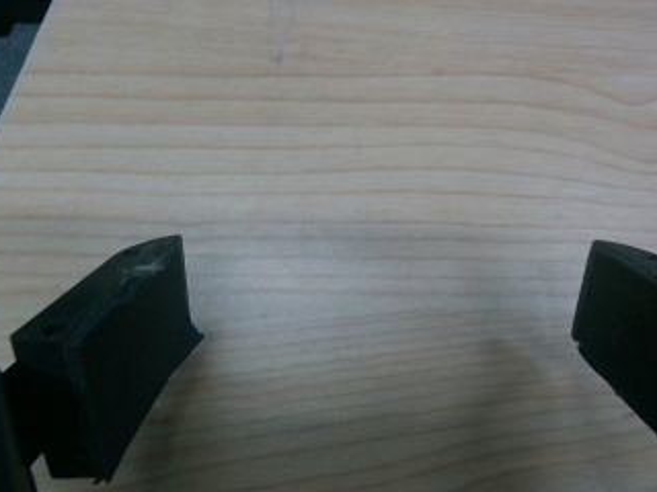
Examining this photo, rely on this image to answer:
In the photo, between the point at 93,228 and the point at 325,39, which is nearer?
the point at 93,228

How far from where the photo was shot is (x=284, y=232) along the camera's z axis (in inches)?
4.74

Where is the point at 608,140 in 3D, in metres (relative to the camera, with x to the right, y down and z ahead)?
(0.090, -0.034, 0.139)

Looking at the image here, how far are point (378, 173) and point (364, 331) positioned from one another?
0.048 meters

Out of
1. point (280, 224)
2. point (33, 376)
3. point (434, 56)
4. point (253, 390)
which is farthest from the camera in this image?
point (434, 56)

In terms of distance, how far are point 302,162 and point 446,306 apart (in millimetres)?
58

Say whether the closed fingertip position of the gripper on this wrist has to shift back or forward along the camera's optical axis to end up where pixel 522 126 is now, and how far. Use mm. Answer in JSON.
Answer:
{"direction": "forward", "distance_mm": 28}

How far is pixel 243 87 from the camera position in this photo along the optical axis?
0.145 meters

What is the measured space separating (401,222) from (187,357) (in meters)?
0.065

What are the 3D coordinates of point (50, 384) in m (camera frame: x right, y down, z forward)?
(-0.038, 0.019, 0.062)

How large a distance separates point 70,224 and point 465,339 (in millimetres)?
107

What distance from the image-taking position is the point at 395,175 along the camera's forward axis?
13.0 centimetres

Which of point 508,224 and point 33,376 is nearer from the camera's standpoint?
point 33,376

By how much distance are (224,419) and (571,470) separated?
7.6 cm

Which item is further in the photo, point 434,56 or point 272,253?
point 434,56

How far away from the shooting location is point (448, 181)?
0.426 feet

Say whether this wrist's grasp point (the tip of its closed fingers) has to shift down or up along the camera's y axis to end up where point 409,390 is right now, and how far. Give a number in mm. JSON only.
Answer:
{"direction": "down", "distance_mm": 26}

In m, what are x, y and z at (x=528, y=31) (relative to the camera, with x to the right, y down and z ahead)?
(0.075, -0.080, 0.163)

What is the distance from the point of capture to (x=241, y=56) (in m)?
0.152

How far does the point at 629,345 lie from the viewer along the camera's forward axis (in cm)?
7.6

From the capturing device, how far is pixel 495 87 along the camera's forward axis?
0.488 ft

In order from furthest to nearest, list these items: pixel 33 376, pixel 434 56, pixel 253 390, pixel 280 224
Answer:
pixel 434 56, pixel 280 224, pixel 253 390, pixel 33 376

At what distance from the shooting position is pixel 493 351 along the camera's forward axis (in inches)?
4.19

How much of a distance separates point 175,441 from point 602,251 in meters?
0.094

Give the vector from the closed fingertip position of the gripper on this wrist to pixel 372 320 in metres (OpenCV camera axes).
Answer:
(-0.002, 0.011, -0.004)

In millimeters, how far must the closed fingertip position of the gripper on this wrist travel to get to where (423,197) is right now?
29

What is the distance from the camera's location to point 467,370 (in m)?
0.104
